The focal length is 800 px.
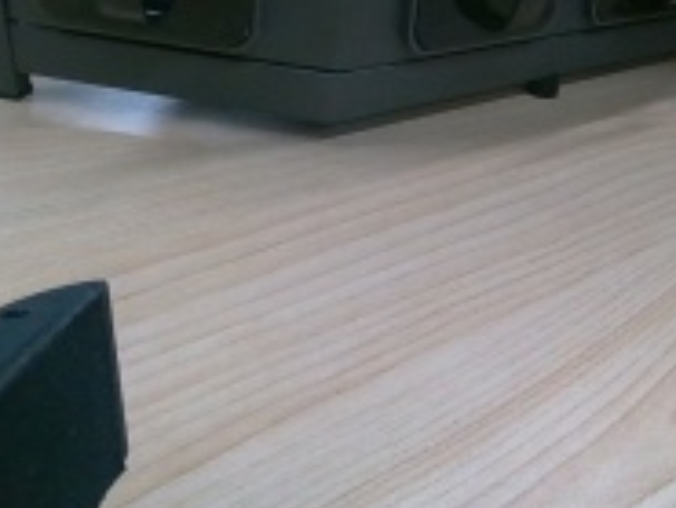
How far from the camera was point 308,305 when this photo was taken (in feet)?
0.782

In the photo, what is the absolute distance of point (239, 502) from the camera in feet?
0.576

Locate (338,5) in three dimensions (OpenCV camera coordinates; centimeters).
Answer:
(0.1, -9.4, 30.2)

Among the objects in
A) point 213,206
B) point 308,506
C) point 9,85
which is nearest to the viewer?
point 308,506

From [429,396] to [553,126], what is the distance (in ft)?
0.708

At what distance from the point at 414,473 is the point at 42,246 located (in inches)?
5.49

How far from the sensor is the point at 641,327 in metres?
0.242

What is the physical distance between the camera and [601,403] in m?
0.209

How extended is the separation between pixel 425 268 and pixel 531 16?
0.495ft

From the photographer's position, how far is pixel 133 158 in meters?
0.309

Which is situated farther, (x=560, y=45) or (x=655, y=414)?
(x=560, y=45)

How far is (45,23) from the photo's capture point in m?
0.328

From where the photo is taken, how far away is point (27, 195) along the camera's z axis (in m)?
0.279

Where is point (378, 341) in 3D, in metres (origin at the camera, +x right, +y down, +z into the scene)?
(0.012, 0.025, 0.226)

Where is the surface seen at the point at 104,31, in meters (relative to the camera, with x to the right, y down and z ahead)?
(-0.092, -0.088, 0.324)

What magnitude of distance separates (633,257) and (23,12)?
0.835ft

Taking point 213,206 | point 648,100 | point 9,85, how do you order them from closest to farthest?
point 213,206 < point 9,85 < point 648,100

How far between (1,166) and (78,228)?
5.4 cm

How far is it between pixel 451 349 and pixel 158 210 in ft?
0.378

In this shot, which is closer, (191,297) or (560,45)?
(191,297)

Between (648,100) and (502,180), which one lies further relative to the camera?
(648,100)

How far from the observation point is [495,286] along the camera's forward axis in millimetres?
254

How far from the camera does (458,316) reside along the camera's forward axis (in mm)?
239
